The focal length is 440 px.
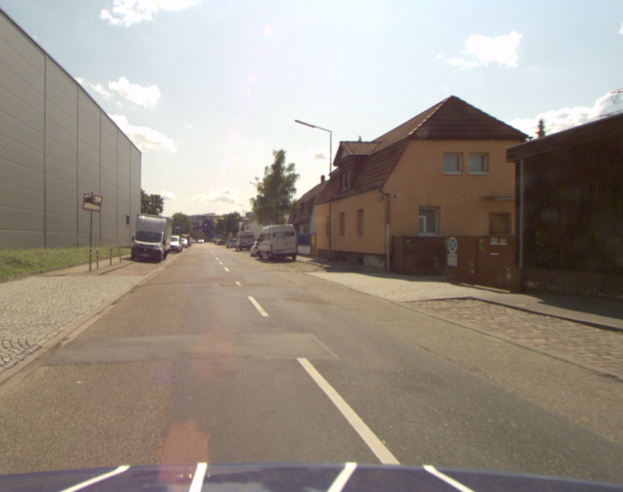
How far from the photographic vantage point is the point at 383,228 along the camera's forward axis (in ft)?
72.9

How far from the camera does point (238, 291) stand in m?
12.3

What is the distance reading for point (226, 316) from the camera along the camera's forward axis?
8.52m

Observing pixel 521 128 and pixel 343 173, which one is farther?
pixel 343 173

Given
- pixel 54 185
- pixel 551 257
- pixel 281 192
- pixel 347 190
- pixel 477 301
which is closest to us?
pixel 477 301

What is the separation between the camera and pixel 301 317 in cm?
881

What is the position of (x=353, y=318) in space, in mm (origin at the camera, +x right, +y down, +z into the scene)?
(699, 1414, 9096)

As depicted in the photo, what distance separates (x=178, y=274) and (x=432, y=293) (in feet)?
35.9

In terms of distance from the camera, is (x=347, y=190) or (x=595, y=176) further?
(x=347, y=190)

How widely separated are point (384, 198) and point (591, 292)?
11111 mm

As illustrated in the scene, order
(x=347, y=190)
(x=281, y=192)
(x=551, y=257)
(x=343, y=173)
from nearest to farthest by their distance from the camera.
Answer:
1. (x=551, y=257)
2. (x=347, y=190)
3. (x=343, y=173)
4. (x=281, y=192)

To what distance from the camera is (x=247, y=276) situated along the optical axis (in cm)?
1699

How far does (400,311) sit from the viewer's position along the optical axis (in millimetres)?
10194

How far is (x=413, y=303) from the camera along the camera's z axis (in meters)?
11.6

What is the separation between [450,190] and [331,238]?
8669 mm

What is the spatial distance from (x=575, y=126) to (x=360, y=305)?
256 inches

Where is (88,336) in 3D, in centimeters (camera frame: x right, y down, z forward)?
(-390, 161, 706)

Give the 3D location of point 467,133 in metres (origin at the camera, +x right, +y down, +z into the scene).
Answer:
(6.74, -5.18, 22.67)

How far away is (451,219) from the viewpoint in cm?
2294

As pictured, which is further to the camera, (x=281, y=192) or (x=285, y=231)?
(x=281, y=192)

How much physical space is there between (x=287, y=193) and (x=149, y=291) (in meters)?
44.5

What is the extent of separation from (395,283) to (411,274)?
3397 millimetres

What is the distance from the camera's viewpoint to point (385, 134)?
2947 cm
